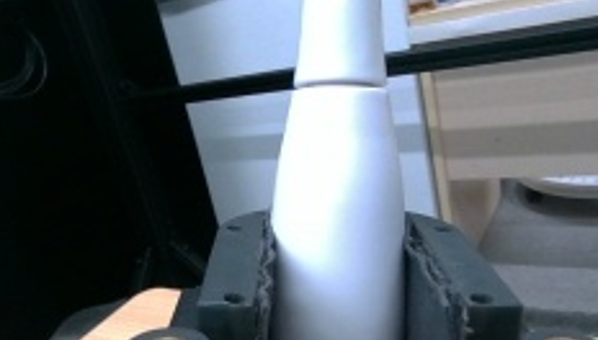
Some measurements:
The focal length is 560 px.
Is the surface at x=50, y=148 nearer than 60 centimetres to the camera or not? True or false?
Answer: false
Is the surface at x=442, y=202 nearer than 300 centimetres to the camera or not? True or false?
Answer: true
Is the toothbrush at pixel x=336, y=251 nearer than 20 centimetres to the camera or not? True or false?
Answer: true
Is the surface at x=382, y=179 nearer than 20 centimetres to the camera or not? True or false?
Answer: true
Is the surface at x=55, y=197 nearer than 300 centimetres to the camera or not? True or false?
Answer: true
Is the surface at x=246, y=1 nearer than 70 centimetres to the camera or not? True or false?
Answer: false
